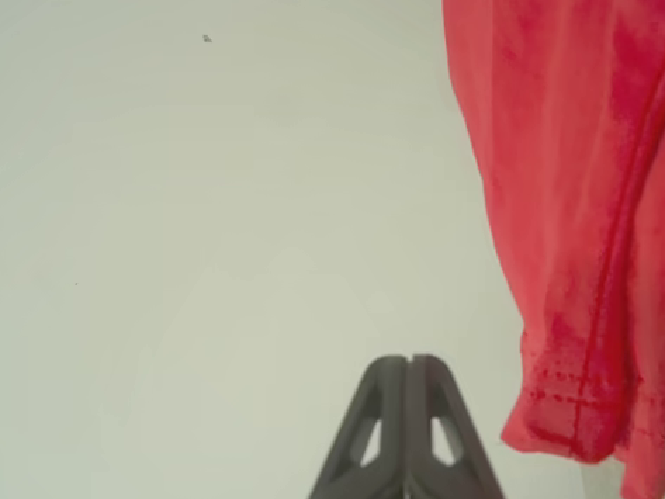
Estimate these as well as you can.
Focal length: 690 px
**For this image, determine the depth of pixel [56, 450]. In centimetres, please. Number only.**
63.2

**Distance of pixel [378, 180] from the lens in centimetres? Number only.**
56.7

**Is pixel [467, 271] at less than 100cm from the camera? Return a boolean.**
True

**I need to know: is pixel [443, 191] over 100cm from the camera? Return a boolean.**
False

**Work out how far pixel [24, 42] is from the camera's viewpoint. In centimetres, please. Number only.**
56.2

